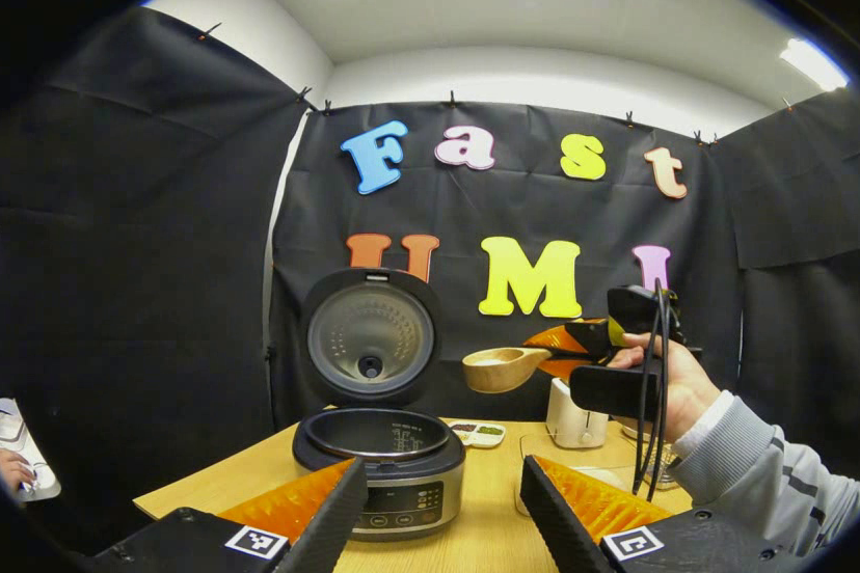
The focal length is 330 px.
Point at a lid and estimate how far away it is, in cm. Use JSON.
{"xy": [369, 306], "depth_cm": 48.1}
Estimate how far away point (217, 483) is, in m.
0.357
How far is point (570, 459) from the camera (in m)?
0.627
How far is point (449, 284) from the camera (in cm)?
106.2
